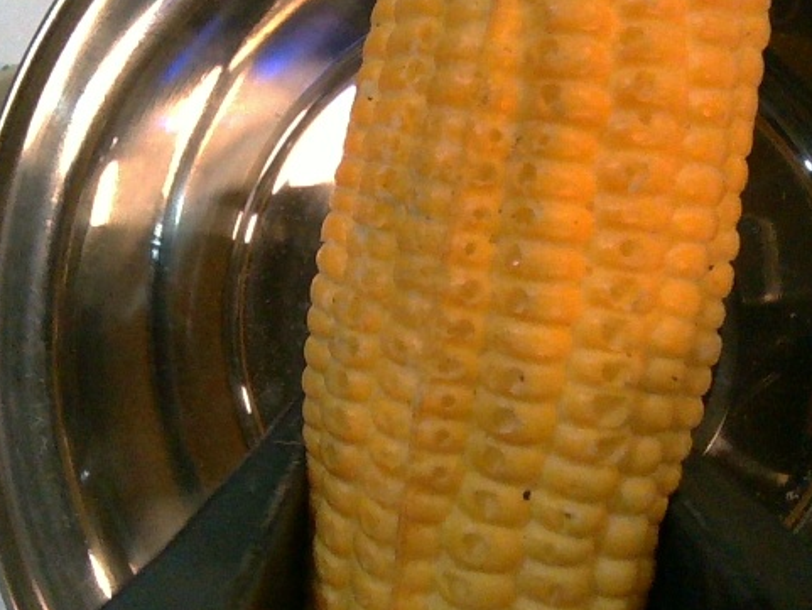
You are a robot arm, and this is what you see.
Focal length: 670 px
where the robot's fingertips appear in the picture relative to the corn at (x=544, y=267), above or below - below
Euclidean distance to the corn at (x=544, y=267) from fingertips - 4.1 cm
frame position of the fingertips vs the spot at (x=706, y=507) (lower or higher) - higher
